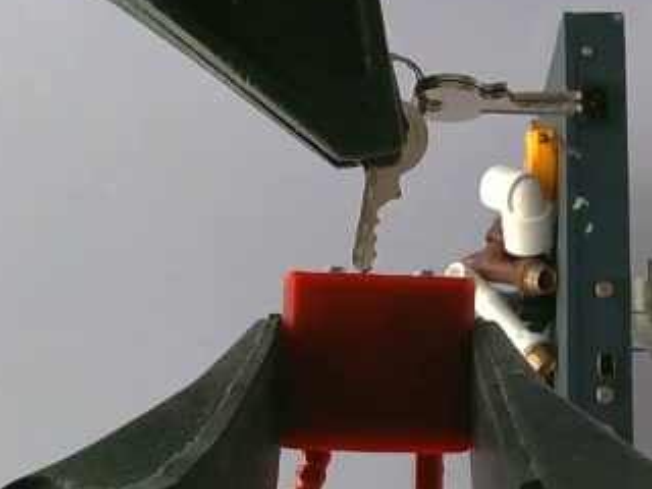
### How much is the distance from point (642, 39) to point (261, 481) in inches?
35.1

### What is the true 3D distance from point (441, 233) to point (388, 373) in inches?
27.8

### Looking at this photo, what's the depth of point (345, 49) in inches?
5.5

### From the camera, how far is point (184, 375) in inches?
31.7

### Which is further off, point (261, 481) or point (441, 233)?
point (441, 233)

### At what distance from the camera does point (642, 39) appear in inches?
34.6

### Going by depth from the camera, is point (388, 373) the nearer one relative to point (496, 296)?
yes

### need distance point (496, 296) to point (184, 375)
Use inches.
13.8

